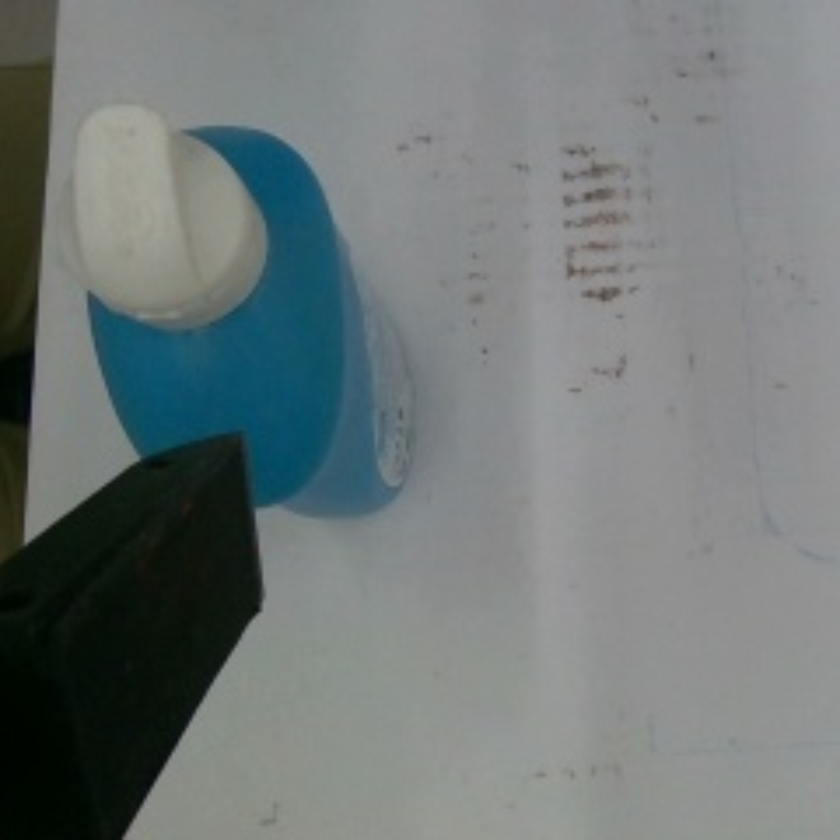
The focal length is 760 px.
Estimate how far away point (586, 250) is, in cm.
33.1
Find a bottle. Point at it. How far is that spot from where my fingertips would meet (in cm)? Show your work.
Where the fingertips would meet: at (590, 463), depth: about 11.2 cm
Bottle: at (246, 341), depth: about 14.8 cm
Forward = object depth - fingertip depth = 14.8 - 11.2 = 3.6 cm
Right of the fingertips: about -6.4 cm
Down from the fingertips: about -2.2 cm
Distance = sqrt(forward^2 + right^2 + down^2) = sqrt(3.6^2 + (-6.4)^2 + (-2.2)^2) = 7.7 cm
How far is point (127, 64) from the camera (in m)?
0.333
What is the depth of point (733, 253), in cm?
33.4
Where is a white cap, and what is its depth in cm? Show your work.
Location: (162, 246)
Edges: (107, 304), (204, 146)
Size in the image = sqrt((204 - 107)^2 + (304 - 146)^2) = 185 px
Actual size: about 3.2 cm
Distance = focal length * actual size / size in the image = 760 * 3.2 / 185 = 13.1 cm
